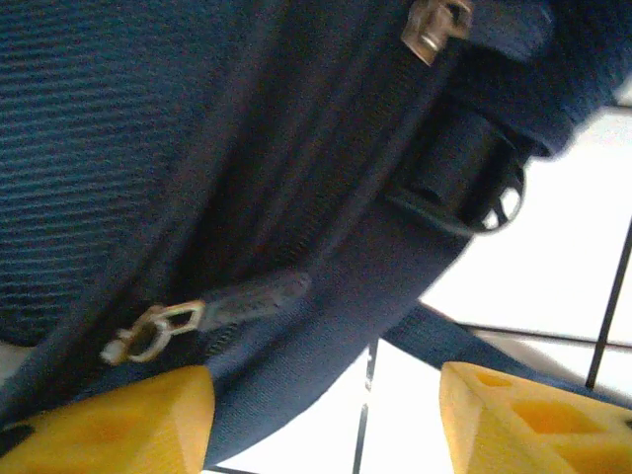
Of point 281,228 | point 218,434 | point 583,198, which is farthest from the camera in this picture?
point 583,198

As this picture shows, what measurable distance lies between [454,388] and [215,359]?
0.189 ft

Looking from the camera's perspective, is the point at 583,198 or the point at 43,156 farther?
the point at 583,198

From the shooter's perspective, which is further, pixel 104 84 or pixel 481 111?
pixel 481 111

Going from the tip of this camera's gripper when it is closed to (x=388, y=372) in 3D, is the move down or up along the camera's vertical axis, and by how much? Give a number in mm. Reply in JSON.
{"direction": "down", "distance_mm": 29}

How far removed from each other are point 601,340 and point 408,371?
0.09 meters

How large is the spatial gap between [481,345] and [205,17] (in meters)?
0.17

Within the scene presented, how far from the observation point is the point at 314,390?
12.6 centimetres

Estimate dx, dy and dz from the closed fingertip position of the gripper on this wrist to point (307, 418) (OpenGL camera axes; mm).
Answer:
(-6, -55, -104)

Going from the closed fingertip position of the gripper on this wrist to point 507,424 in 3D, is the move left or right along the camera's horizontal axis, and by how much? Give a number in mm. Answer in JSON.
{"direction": "right", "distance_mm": 29}

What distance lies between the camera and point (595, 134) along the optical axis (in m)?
0.15

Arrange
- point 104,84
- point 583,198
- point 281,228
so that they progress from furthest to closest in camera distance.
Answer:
point 583,198 → point 281,228 → point 104,84

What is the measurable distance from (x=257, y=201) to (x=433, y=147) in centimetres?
5.3

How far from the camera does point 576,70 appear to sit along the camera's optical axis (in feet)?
0.34

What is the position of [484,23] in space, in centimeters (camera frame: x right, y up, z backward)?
(4.2, 5.4, -9.6)

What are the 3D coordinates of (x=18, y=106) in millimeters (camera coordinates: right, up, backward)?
(-55, 25, -72)

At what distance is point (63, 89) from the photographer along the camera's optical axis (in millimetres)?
72

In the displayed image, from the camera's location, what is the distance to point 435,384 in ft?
0.61

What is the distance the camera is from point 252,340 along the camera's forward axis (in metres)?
0.10

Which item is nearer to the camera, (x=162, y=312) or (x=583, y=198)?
(x=162, y=312)

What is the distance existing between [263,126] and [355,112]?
0.080 feet

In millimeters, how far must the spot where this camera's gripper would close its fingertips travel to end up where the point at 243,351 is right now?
25

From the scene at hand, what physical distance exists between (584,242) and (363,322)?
111mm

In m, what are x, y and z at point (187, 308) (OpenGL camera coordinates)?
(-0.027, -0.014, -0.081)

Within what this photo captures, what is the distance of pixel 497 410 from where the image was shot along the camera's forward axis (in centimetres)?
6.7

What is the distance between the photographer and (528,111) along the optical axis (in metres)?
0.11

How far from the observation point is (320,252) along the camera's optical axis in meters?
0.10
